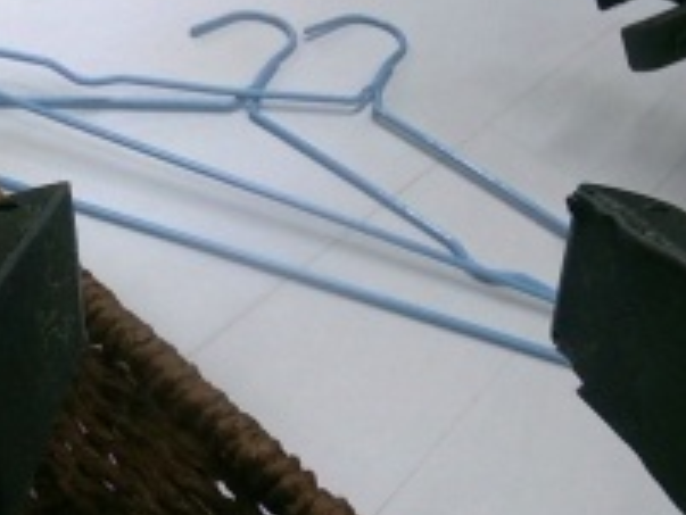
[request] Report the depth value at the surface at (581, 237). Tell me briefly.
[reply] The surface at (581, 237) sits about 11.1 centimeters away.
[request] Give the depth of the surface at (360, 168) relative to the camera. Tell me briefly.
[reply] Its depth is about 37.8 centimeters.
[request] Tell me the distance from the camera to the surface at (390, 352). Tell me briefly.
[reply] It's 30.0 centimeters away.
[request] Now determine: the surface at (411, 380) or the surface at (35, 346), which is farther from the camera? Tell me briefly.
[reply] The surface at (411, 380), by depth.
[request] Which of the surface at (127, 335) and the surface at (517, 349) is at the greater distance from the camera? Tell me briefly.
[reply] The surface at (517, 349) is deeper.
